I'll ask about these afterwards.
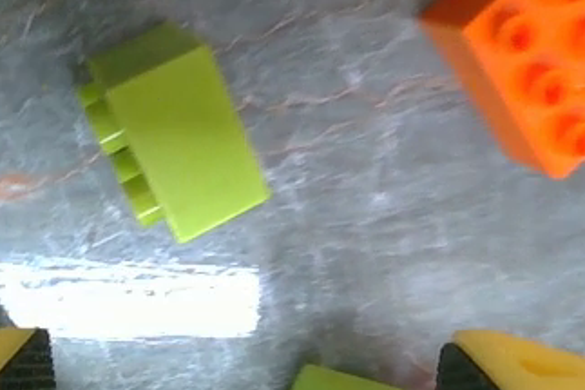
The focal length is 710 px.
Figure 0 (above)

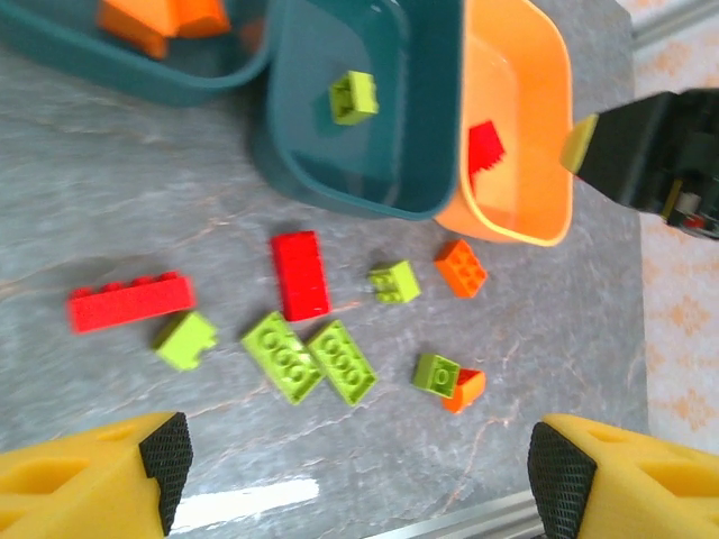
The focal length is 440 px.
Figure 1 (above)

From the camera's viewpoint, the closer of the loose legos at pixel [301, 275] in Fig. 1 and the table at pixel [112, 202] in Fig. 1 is the table.
